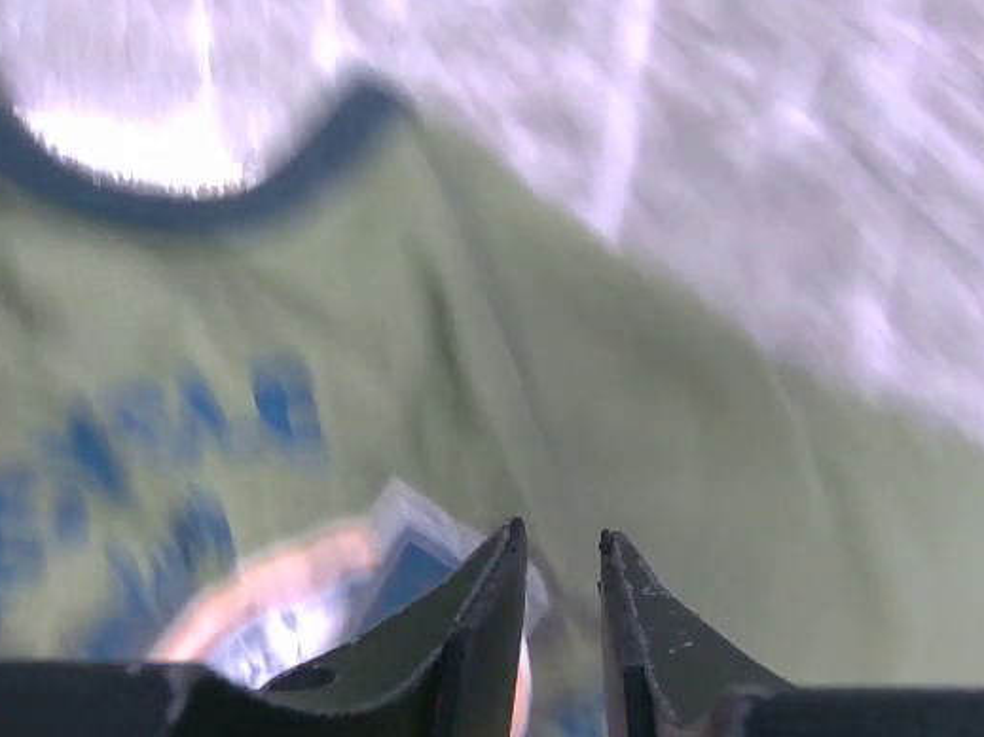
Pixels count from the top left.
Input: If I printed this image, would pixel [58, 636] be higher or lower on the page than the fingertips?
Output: lower
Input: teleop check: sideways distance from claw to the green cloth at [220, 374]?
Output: left 10.7 centimetres
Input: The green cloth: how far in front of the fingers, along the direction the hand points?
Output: ~7.8 centimetres
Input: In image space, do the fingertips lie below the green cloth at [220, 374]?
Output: yes
